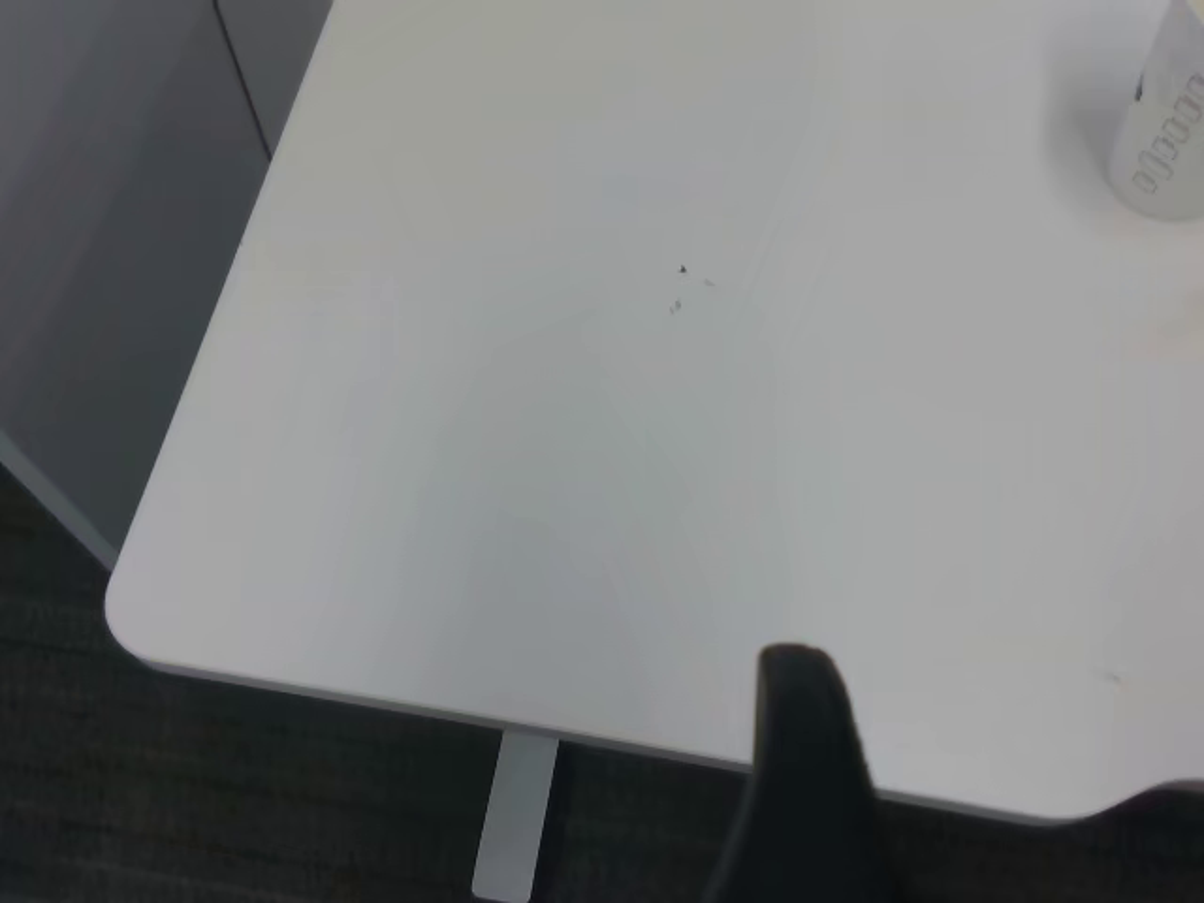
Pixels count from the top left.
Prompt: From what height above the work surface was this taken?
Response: 47.1 cm

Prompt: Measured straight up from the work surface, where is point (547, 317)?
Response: 0.0 cm

